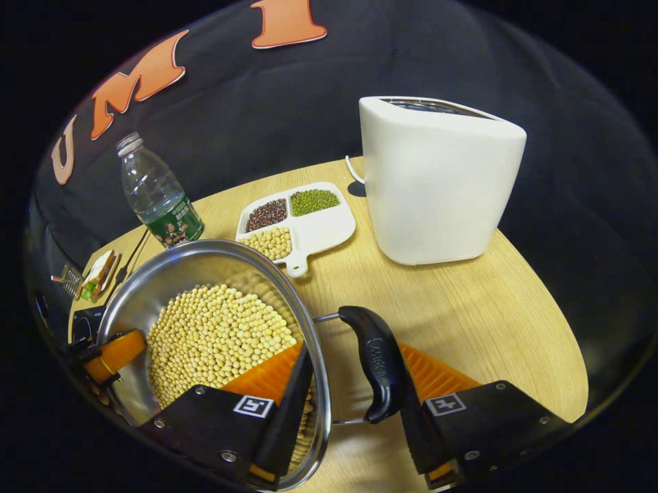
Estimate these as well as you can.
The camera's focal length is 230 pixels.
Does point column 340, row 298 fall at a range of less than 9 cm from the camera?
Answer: no
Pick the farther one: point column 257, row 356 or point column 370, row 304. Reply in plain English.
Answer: Measured from the camera, the farther of point column 257, row 356 and point column 370, row 304 is point column 370, row 304.
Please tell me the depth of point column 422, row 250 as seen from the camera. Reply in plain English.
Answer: Along the camera's viewing axis, point column 422, row 250 is 18.3 cm out.
